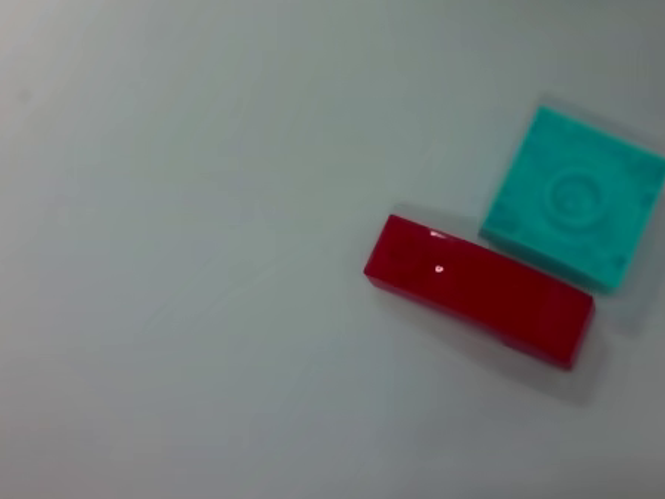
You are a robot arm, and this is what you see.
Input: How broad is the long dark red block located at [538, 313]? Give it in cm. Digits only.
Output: 1.5
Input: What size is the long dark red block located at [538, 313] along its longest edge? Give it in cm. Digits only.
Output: 4.8
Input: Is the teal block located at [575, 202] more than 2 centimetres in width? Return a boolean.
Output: True
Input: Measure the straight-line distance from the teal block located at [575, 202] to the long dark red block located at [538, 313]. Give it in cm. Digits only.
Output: 2.6
